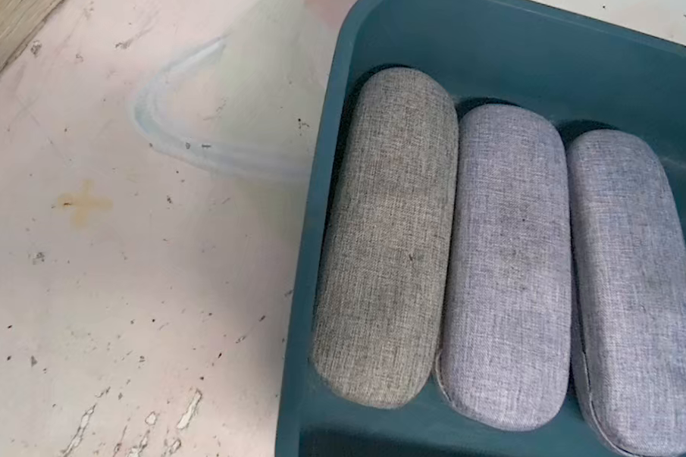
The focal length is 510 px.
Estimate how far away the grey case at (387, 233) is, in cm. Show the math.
Actual size ≈ 15.7 cm
Edge pixels: (367, 405), (407, 67)
Apparent size = √((407 - 367)² + (405 - 67)²) = 340 px
Depth = focal length × actual size / apparent size = 510 × 15.7 / 340 = 23.6 cm
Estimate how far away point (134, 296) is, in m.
0.239
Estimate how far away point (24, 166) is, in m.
0.246
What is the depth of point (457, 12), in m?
0.255
